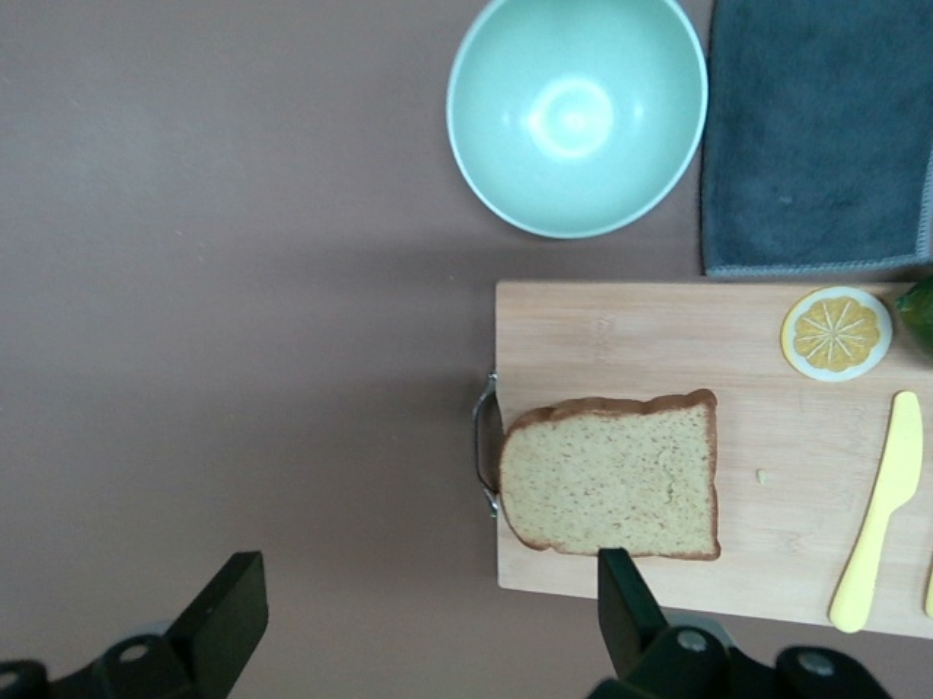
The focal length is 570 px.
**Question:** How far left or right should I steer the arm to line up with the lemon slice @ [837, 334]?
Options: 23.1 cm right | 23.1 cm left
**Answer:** 23.1 cm right

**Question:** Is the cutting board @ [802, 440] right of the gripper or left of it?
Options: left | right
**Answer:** right

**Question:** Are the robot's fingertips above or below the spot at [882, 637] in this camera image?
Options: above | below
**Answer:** above

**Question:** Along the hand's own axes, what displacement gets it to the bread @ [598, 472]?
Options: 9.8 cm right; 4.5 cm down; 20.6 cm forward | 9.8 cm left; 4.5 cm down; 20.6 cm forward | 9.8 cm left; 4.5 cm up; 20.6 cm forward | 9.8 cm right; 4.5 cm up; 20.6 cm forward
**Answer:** 9.8 cm right; 4.5 cm down; 20.6 cm forward

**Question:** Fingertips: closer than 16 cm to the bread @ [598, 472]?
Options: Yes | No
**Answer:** No

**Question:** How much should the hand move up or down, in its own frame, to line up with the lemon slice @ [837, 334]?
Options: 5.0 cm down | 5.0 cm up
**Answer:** 5.0 cm up

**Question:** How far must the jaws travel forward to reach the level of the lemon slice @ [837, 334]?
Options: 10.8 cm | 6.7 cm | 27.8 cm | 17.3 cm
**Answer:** 17.3 cm

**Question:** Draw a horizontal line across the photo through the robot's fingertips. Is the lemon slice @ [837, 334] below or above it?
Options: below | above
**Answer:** above

